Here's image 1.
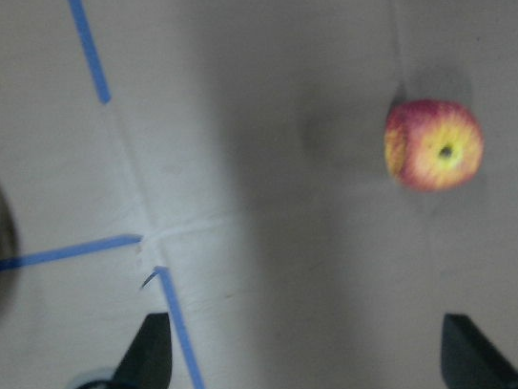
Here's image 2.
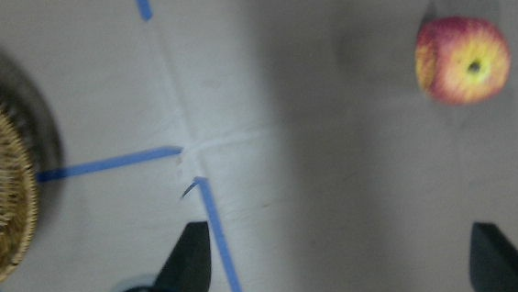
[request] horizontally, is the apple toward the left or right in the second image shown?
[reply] Right
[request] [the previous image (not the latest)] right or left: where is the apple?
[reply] Right
